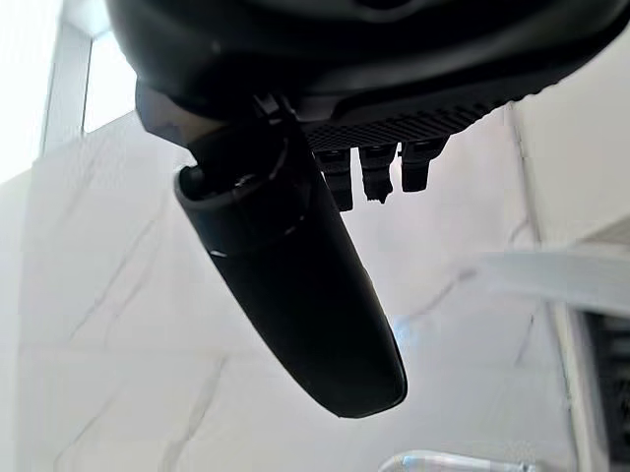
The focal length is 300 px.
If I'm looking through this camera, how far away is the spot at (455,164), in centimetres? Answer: About 56.3 centimetres from the camera.
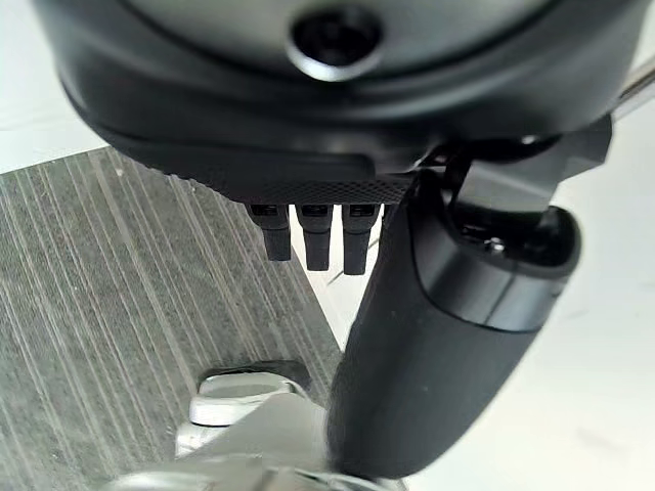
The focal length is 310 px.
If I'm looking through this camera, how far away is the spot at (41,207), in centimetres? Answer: About 50.7 centimetres from the camera.
